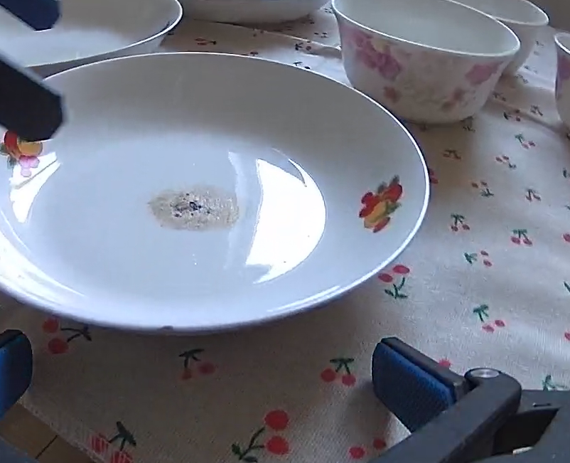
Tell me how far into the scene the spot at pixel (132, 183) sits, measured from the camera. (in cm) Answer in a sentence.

In this image, the depth of the spot at pixel (132, 183) is roughly 21 centimeters.

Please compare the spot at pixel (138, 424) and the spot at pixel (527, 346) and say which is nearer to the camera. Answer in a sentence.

When the spot at pixel (138, 424) and the spot at pixel (527, 346) are compared by distance to the camera, the closer is the spot at pixel (138, 424).

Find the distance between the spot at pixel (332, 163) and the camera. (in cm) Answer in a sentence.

Measured from the camera, the spot at pixel (332, 163) is 22 centimeters away.

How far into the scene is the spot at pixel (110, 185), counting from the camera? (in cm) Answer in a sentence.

The spot at pixel (110, 185) has a depth from the camera of 21 centimeters.

